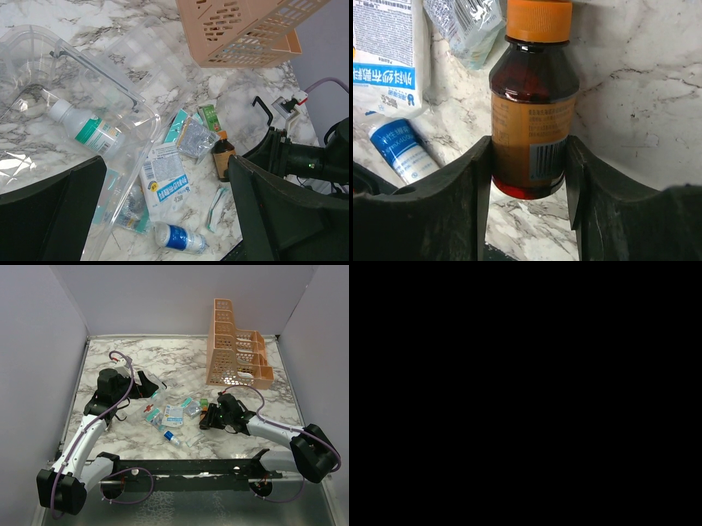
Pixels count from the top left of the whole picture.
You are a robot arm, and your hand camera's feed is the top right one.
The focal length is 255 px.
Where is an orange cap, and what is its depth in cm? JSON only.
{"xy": [539, 20], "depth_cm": 10.1}
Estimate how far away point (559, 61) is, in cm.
11.2
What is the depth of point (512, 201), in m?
0.212
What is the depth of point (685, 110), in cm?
11.7
